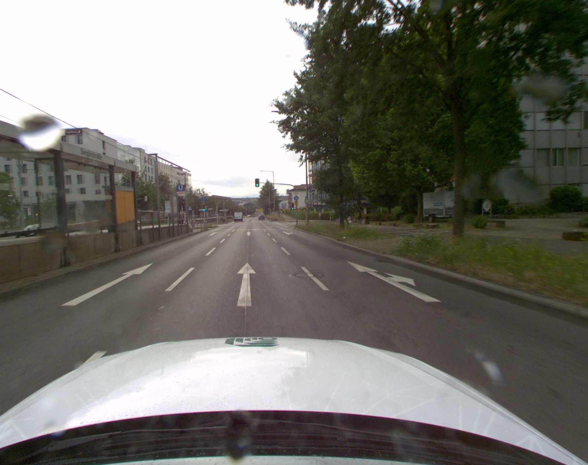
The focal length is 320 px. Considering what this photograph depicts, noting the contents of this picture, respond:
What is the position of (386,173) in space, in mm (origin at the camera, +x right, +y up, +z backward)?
(8441, 5559, -31922)

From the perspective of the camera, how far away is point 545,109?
7754 millimetres

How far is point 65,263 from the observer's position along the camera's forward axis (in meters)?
8.32

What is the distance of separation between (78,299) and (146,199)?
62.5 m

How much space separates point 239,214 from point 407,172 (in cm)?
5632

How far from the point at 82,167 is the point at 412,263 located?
1073 centimetres

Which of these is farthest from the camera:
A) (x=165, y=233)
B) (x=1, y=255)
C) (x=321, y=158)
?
(x=321, y=158)

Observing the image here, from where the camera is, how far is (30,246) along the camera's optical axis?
6966 millimetres

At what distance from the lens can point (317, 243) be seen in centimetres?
1671

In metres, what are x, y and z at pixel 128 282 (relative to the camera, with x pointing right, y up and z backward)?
(-3.86, -1.15, -6.96)

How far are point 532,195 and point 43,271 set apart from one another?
3825 centimetres

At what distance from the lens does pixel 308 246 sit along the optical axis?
49.8ft

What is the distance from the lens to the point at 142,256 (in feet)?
37.2

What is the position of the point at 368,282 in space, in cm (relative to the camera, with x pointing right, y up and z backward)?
(155, -106, -741)

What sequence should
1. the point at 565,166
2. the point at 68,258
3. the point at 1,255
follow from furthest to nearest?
the point at 565,166
the point at 68,258
the point at 1,255

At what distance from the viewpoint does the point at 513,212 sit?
102 feet

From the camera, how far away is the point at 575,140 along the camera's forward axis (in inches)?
1323

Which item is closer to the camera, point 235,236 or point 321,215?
point 235,236

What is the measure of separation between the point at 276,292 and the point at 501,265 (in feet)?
16.5

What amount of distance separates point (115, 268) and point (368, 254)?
337 inches

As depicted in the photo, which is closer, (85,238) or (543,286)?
(543,286)

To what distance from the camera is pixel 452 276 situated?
8155mm

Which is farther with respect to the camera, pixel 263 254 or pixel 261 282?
pixel 263 254
